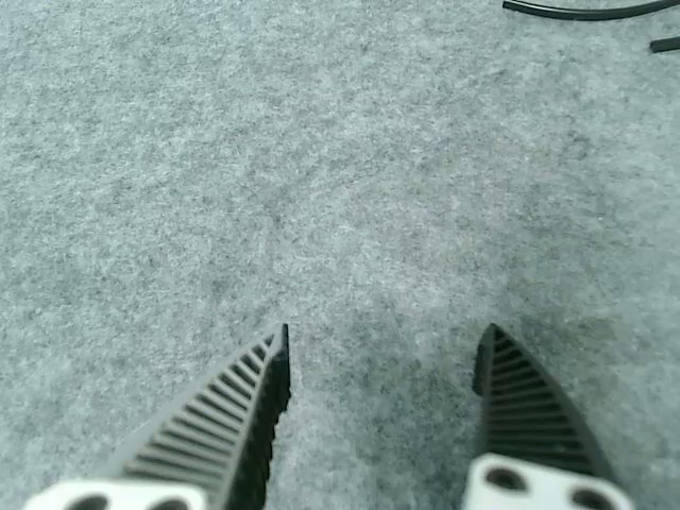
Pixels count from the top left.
Quick one: depth of point (x=228, y=346), in centimetres? Tell me briefly.
Answer: Maybe 18.3 cm.
Give an estimate of the distance between point (x=446, y=214) and point (x=43, y=153). Report lengths in centimetres. Tell me briefly.
Answer: approx 19.6 cm
How far from point (x=633, y=48) is point (x=228, y=346), in centimetres? Tell me briefly.
Answer: Roughly 22.4 cm.
Which one is more distant from the lens: point (x=281, y=362) or point (x=114, y=386)? Tell me briefly.
Answer: Farther: point (x=114, y=386)
distance camera point (x=446, y=214)
Report lengths in centimetres. Tell me briefly.
Answer: Looks like 19.6 cm.
